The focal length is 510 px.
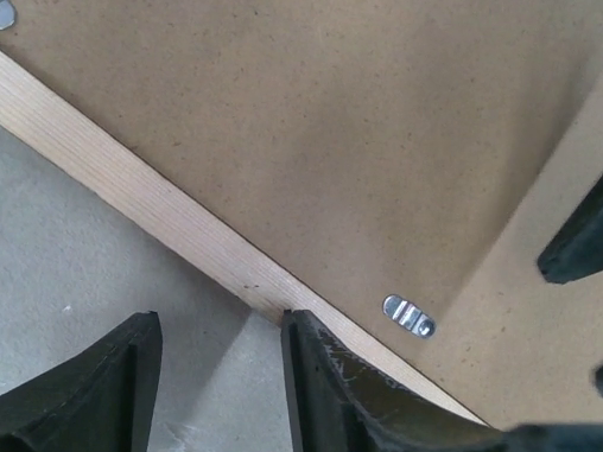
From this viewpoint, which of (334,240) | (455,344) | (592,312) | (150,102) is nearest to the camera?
(150,102)

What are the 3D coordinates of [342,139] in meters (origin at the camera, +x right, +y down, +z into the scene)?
(0.012, -0.027, 0.162)

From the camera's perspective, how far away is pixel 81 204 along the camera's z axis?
143mm

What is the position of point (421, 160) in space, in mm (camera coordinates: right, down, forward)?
(39, -21, 172)

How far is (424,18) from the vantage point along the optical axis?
16.8 cm

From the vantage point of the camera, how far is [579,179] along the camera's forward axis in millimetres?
198

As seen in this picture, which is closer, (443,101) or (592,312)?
(443,101)

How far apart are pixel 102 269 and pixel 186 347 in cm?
3.6

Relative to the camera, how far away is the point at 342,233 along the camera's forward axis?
0.17m

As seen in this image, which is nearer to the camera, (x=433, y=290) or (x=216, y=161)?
(x=216, y=161)

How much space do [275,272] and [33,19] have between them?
95 millimetres

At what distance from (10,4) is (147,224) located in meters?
0.07

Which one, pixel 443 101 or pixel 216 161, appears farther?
pixel 443 101

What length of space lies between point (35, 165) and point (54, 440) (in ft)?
0.32

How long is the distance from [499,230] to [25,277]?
0.16 meters

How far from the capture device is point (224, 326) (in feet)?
0.53

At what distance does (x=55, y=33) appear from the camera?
129 millimetres

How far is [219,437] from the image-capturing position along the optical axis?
0.17 m

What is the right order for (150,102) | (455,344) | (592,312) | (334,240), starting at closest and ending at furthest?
(150,102) → (334,240) → (455,344) → (592,312)

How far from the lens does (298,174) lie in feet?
0.52

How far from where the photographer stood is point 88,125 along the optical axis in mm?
127

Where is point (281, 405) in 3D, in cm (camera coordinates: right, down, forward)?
(-0.7, 6.1, 17.3)

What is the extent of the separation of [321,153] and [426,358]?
0.267ft
